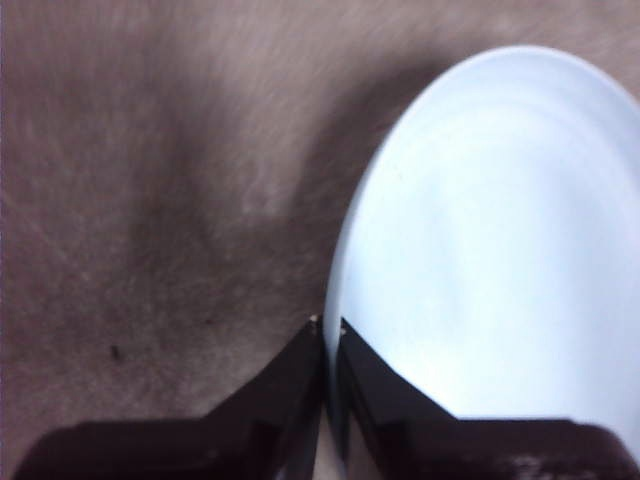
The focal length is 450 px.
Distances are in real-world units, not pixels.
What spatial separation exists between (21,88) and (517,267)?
7.56 inches

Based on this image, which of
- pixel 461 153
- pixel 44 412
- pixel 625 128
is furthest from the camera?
pixel 625 128

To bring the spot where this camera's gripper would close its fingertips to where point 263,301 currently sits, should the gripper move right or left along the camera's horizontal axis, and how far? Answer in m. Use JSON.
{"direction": "left", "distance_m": 0.023}

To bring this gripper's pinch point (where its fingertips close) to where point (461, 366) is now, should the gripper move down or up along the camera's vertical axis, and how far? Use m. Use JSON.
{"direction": "down", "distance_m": 0.021}

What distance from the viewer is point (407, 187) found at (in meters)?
0.163

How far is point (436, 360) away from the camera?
0.550 ft

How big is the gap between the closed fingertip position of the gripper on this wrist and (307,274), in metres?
0.039

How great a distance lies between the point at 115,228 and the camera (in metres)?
0.148

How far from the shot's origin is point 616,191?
211mm

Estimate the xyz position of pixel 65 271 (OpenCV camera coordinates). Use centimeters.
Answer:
(-8.1, 1.0, 14.2)

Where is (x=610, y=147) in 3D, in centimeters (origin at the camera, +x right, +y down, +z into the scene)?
(12.7, -4.2, 20.5)

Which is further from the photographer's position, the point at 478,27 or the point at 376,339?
the point at 478,27

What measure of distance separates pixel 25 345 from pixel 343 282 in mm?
97

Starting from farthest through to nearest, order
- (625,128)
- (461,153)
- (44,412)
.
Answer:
1. (625,128)
2. (461,153)
3. (44,412)

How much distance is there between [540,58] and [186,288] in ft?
0.510

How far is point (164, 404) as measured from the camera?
146 mm

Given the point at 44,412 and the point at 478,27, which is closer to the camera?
the point at 44,412

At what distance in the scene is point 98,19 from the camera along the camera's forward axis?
15.5 centimetres

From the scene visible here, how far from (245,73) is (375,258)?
0.085 metres

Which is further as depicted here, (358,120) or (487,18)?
(487,18)

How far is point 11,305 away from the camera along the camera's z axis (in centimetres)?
13.6

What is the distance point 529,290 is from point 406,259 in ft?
0.215

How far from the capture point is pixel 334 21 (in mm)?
188

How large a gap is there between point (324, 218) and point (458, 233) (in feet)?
0.172

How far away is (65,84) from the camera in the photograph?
0.489 feet

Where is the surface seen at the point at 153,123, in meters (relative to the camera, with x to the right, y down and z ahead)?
(-0.060, -0.040, 0.157)

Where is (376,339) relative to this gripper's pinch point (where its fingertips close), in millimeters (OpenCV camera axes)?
(17, 6, 20)
